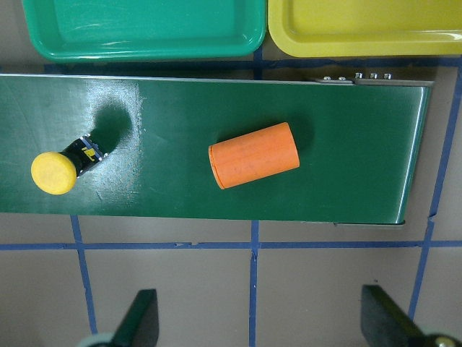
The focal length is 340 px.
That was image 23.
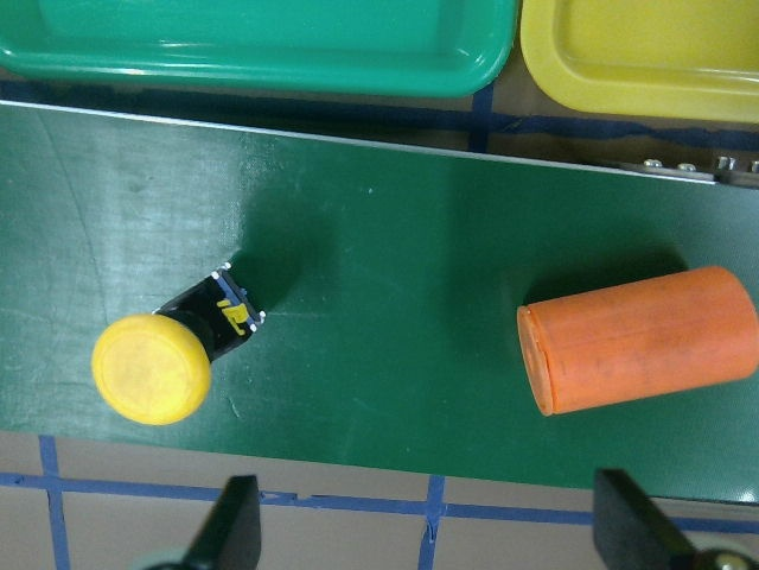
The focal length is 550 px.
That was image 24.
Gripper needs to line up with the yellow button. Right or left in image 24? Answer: left
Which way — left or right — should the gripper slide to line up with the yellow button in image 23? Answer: left
